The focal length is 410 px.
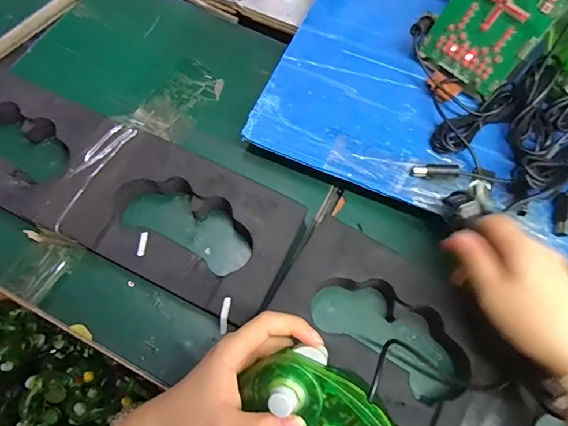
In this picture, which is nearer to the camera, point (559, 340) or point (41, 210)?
point (559, 340)

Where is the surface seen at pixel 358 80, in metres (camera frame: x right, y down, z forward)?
(0.081, -0.144, 0.447)

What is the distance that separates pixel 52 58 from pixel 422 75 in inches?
16.65

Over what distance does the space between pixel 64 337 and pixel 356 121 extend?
93.1 cm

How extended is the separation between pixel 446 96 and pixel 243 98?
22.0 centimetres

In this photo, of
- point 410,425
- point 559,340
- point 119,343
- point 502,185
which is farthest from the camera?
point 502,185

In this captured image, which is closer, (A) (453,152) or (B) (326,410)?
(B) (326,410)

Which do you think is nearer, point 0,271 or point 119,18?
point 0,271

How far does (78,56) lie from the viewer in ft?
1.56

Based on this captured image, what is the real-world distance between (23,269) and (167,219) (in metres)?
0.14

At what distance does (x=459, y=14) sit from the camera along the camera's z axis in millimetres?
401

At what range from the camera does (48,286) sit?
14.94 inches

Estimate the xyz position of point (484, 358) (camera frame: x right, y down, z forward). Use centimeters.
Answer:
(16.0, 11.7, 33.4)

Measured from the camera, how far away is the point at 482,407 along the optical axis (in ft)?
1.06

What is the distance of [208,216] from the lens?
0.42 m

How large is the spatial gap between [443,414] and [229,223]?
0.25 metres

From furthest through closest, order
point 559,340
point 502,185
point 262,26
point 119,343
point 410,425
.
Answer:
1. point 262,26
2. point 502,185
3. point 119,343
4. point 410,425
5. point 559,340

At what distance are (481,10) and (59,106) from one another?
0.43 metres

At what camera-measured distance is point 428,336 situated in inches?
14.96

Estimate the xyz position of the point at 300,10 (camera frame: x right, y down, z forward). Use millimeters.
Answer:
(21, -262, 527)

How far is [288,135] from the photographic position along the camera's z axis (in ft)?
1.37

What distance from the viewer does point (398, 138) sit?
1.376 ft

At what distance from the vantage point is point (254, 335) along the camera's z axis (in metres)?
0.29
